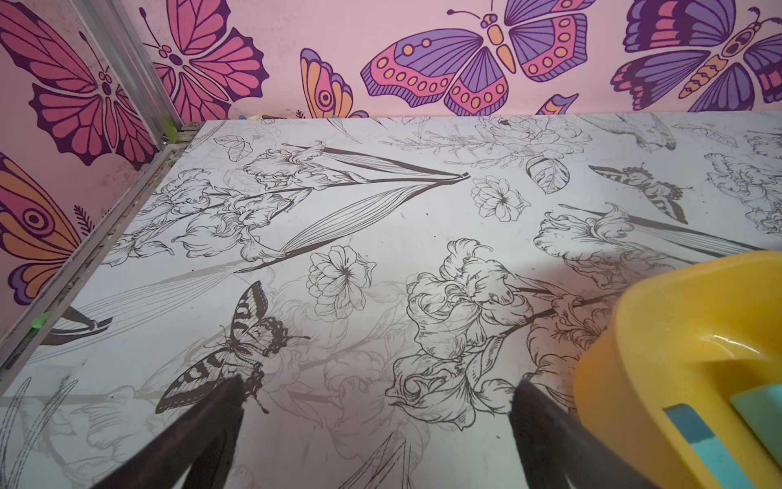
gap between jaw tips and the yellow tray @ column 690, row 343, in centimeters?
Around 22.0 cm.
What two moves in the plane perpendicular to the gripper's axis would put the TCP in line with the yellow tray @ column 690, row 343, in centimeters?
Right by 20.3 cm / down by 5.0 cm.
